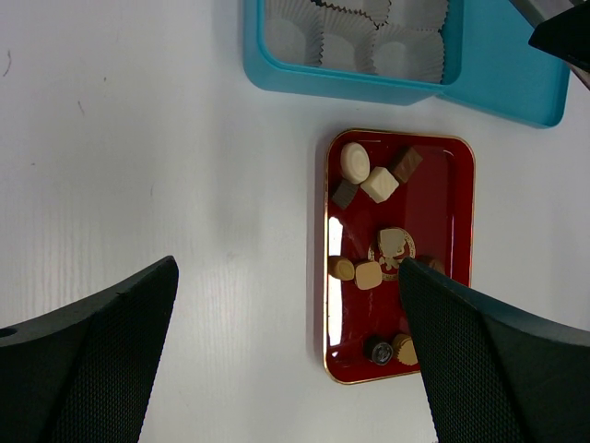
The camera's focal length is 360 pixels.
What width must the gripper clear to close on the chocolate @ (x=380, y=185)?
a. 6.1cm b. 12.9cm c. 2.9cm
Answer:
c. 2.9cm
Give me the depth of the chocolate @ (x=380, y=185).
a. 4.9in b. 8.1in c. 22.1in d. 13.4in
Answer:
d. 13.4in
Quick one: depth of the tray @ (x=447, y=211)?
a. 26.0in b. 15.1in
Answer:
b. 15.1in
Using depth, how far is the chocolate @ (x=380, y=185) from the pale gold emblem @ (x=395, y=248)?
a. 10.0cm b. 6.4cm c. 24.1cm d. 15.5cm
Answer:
b. 6.4cm
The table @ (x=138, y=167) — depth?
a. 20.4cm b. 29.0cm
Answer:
b. 29.0cm
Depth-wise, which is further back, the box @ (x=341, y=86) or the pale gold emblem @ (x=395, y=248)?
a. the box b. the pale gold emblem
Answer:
b. the pale gold emblem
